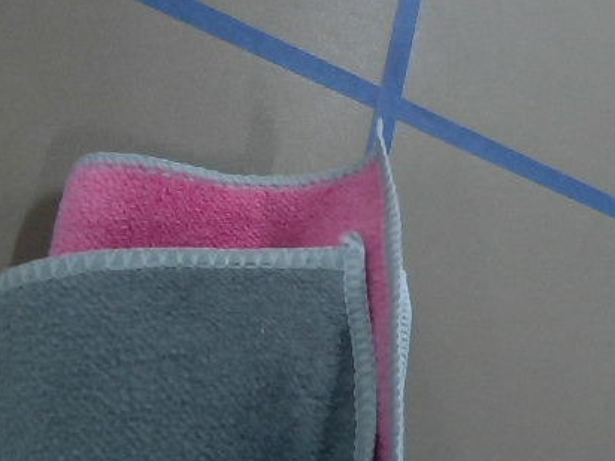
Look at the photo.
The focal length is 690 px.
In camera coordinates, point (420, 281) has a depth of 265 millimeters.
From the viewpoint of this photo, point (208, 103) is 245 millimeters away.
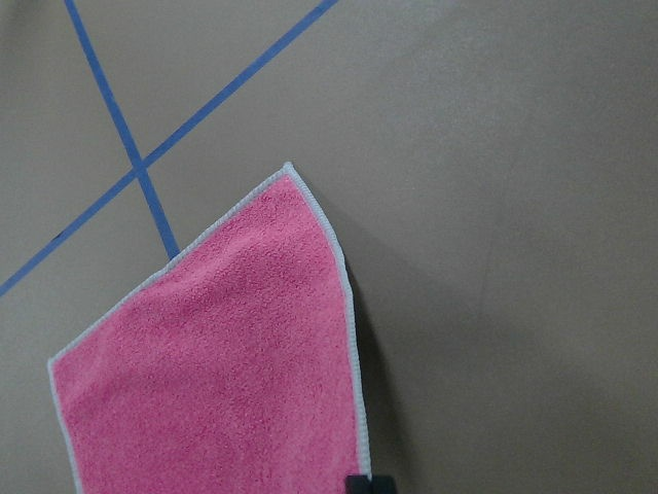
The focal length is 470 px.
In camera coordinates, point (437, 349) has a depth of 250 millimeters.
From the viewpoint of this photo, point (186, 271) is 324 millimeters away.
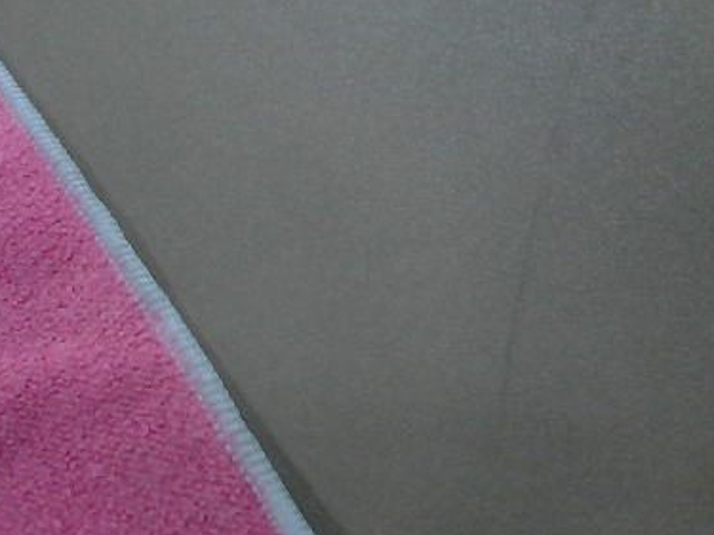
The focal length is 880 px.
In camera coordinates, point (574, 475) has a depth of 166 millimeters.
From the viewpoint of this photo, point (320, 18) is 217 millimeters away.
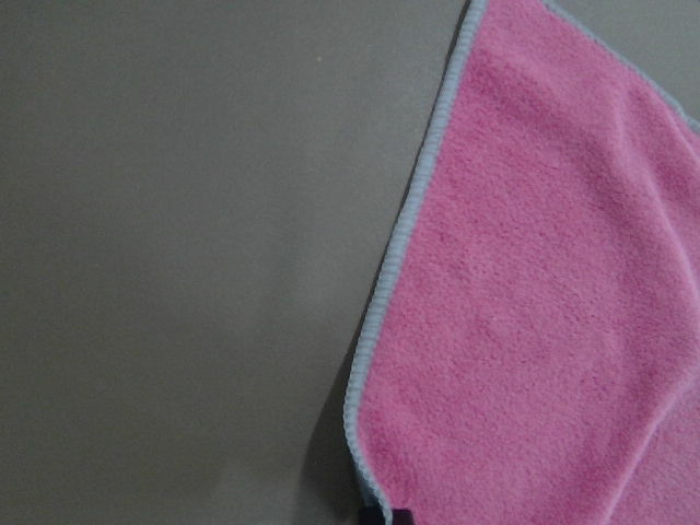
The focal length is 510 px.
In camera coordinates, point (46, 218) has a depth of 141 millimeters.
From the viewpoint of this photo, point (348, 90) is 179 millimeters away.
